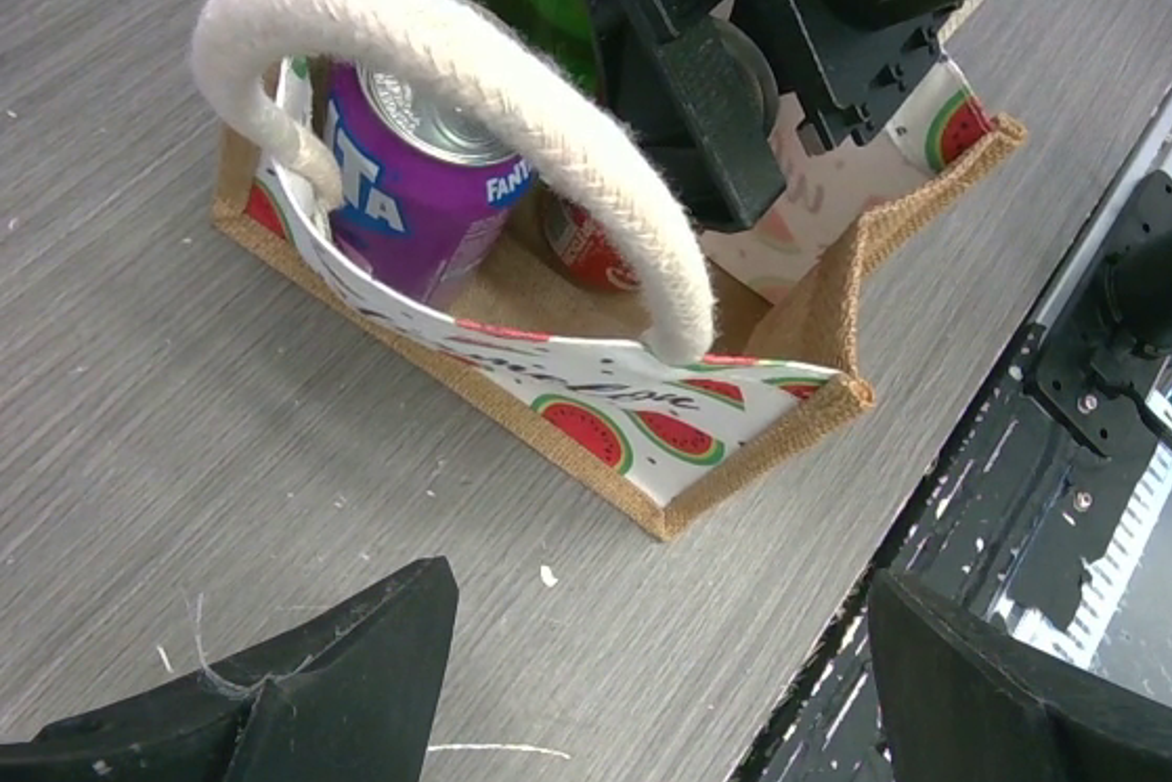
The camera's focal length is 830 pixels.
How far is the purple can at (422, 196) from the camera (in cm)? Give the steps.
True size: about 5.9 cm
Edge pixels: (326, 140), (495, 240)
Apparent size = sqrt((495 - 326)^2 + (240 - 140)^2) = 196 px
Distance = focal length * true size / apparent size = 830 * 5.9 / 196 = 25.0 cm
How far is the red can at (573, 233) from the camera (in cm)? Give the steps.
True size: about 4.7 cm
Edge pixels: (545, 195), (614, 290)
Apparent size = sqrt((614 - 545)^2 + (290 - 195)^2) = 117 px
Distance = focal length * true size / apparent size = 830 * 4.7 / 117 = 33.3 cm
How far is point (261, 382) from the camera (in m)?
0.31
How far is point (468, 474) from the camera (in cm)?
33.1
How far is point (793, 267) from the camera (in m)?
0.36
